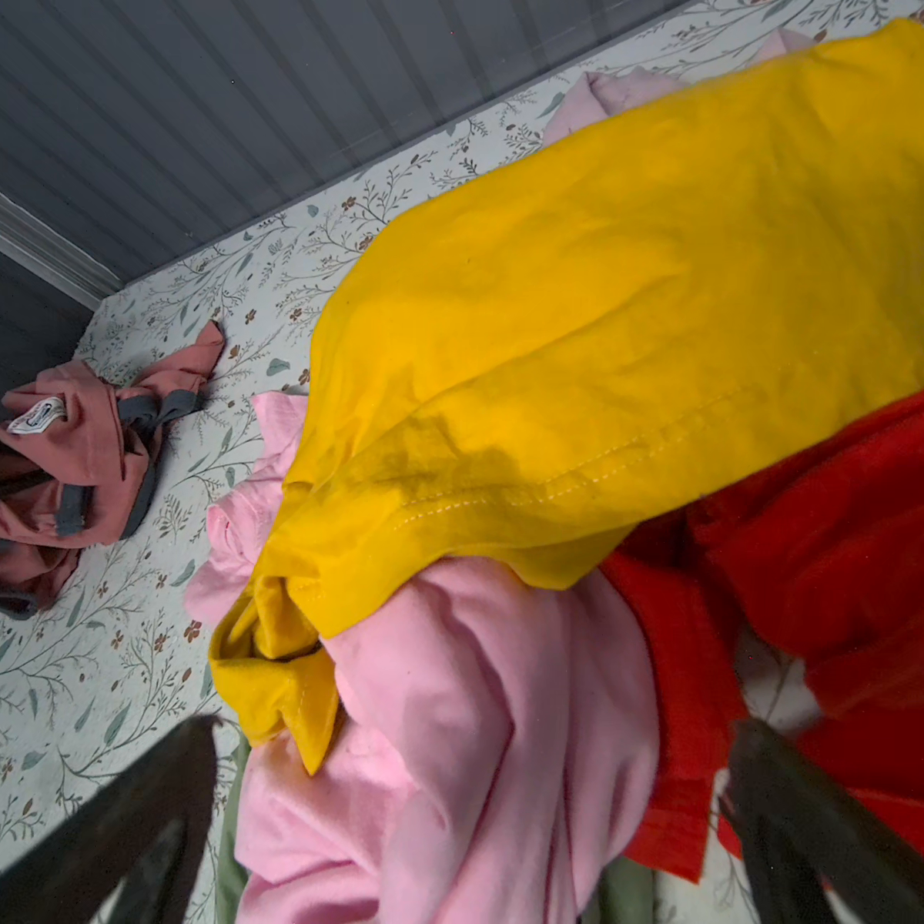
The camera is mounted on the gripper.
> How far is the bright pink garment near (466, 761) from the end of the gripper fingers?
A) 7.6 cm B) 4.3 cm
B
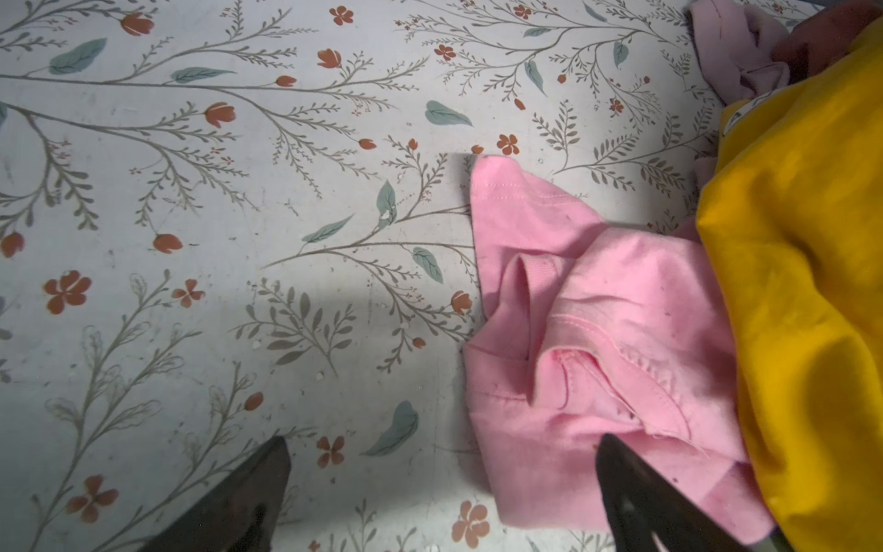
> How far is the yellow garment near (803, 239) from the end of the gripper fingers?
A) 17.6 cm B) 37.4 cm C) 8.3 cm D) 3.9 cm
A
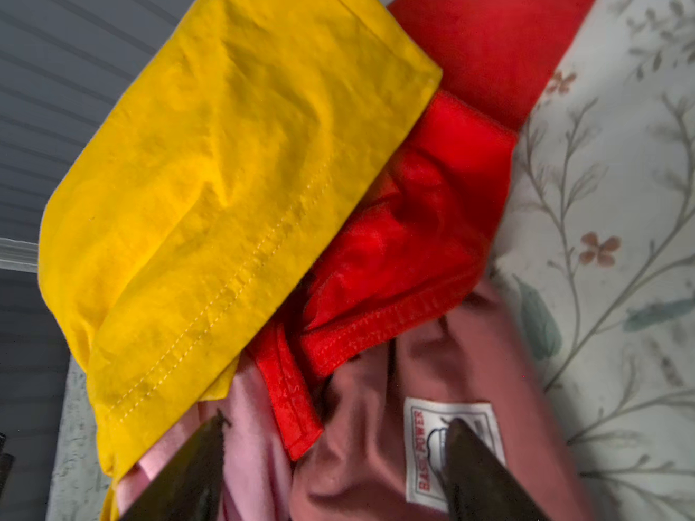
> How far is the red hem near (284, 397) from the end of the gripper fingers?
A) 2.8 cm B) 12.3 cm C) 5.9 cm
C
